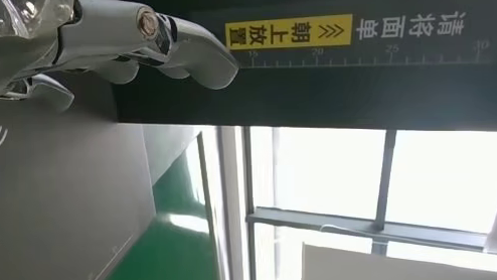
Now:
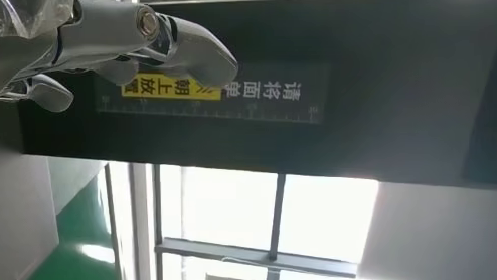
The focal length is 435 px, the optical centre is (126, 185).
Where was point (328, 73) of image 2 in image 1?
out of view
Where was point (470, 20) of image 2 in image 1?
out of view
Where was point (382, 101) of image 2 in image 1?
out of view
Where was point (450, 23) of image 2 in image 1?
out of view
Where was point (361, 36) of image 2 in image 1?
out of view
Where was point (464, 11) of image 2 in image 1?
out of view
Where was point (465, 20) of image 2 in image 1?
out of view
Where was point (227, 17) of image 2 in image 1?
out of view
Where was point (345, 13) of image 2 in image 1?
out of view
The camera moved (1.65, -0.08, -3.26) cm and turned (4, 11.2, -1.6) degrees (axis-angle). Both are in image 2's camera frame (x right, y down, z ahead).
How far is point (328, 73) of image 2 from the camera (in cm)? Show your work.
Same point in image 1: out of view, so can't triangulate
Depth ≈ 31.7 cm
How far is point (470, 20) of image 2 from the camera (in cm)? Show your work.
Same point in image 1: out of view, so can't triangulate
Depth ≈ 27.9 cm
